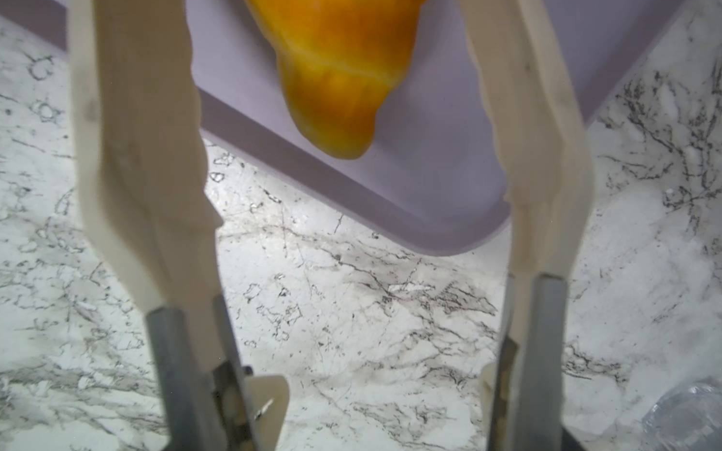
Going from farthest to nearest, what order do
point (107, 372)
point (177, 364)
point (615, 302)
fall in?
point (615, 302)
point (107, 372)
point (177, 364)

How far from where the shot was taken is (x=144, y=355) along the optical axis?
0.560 feet

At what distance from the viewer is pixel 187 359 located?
67 millimetres

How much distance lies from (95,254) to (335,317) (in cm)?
10.8

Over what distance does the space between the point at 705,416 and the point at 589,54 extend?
0.282m

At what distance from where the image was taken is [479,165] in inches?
5.47

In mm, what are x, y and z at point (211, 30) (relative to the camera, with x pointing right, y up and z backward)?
(-49, 61, -106)

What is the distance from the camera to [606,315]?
200mm

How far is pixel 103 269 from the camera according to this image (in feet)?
0.480

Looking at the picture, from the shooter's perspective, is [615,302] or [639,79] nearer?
[639,79]

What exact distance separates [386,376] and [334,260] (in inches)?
3.37

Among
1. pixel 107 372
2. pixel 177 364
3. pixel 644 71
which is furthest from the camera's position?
pixel 107 372

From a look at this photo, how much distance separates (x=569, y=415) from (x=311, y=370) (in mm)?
202

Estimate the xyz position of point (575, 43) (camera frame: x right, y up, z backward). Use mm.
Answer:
(85, 67, -119)

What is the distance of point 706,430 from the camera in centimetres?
23.4

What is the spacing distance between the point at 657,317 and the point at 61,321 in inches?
13.14

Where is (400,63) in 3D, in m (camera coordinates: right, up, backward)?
(0.012, 0.046, -0.095)

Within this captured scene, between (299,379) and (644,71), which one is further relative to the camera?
(299,379)

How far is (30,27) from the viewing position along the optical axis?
9.3 cm

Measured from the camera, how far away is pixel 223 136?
113mm

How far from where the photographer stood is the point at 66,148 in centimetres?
12.2

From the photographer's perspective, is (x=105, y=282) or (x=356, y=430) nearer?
(x=105, y=282)

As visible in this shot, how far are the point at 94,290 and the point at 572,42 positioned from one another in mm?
223
